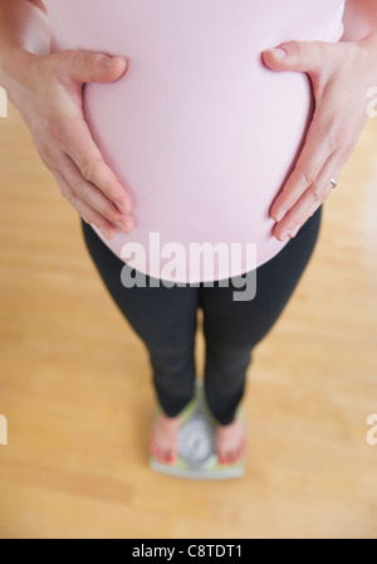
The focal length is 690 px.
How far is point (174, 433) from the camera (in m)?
1.883
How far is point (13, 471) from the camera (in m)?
1.894
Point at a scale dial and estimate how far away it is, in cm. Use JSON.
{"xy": [197, 442], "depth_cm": 192.5}
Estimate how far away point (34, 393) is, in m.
2.035
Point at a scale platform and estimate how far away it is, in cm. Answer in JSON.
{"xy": [199, 445], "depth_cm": 192.0}
